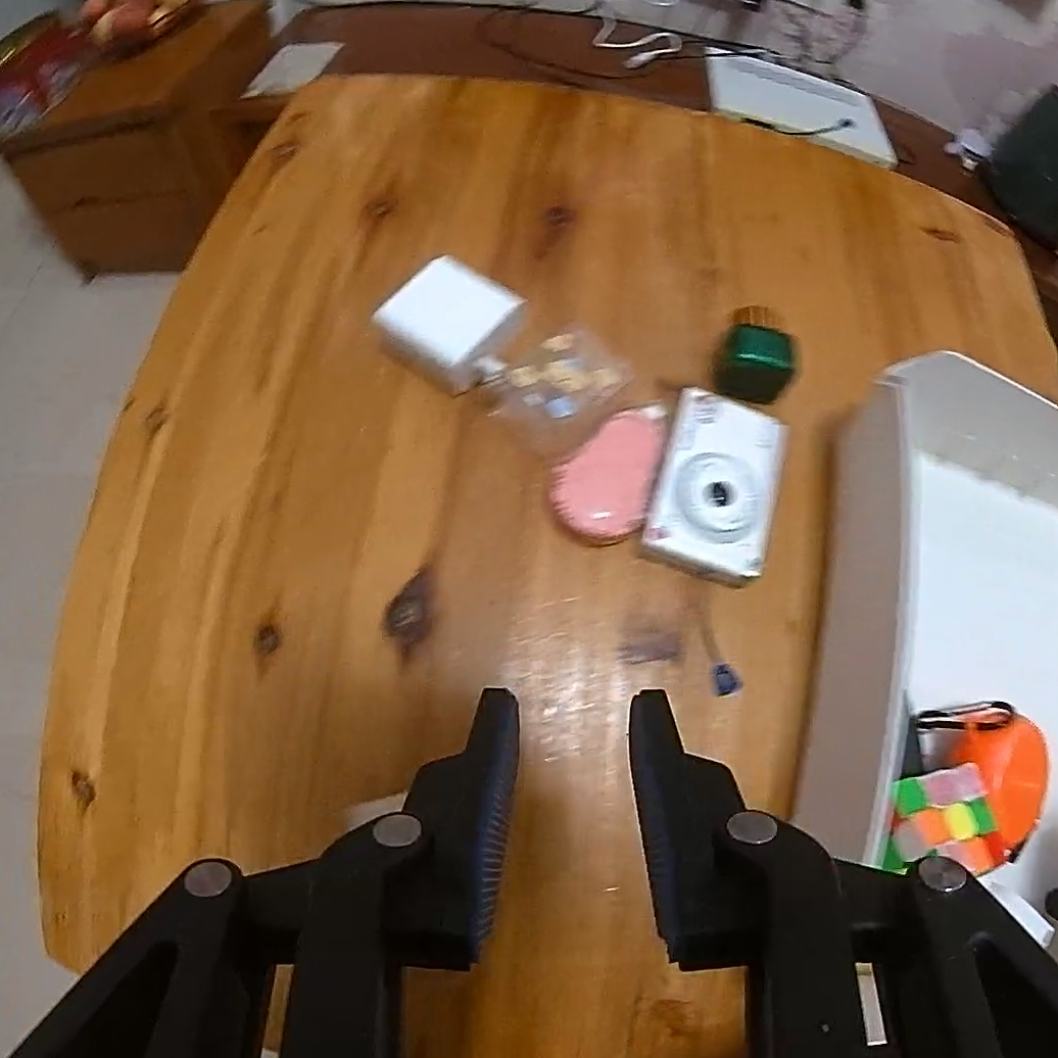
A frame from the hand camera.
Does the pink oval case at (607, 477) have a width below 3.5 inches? Yes
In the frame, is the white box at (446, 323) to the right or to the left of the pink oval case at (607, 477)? Left
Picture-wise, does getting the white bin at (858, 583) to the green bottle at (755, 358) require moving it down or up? Up
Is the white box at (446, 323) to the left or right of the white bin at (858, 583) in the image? Left
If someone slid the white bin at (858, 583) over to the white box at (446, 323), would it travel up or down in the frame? Up
